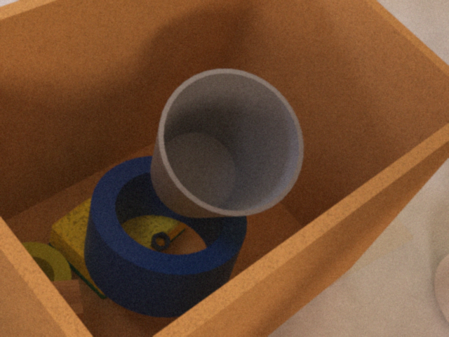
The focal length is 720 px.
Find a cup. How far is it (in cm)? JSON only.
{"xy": [226, 146], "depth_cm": 51.4}
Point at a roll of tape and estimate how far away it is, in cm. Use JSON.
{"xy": [144, 267], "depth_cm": 45.6}
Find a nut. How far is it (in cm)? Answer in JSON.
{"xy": [162, 236], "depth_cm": 54.4}
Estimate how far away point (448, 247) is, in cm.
66.9
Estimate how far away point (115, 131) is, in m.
0.57
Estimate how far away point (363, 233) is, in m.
0.48
